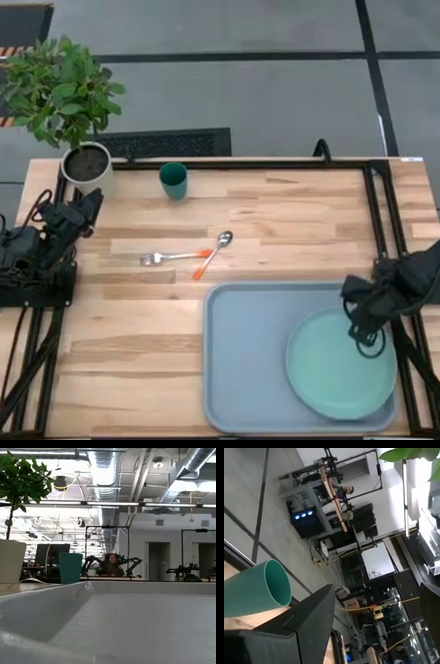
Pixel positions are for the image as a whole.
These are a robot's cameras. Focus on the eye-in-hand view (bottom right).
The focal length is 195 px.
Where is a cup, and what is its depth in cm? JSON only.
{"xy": [249, 592], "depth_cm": 27.7}
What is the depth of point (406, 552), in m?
5.295
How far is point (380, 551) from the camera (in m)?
4.956
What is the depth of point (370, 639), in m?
4.412
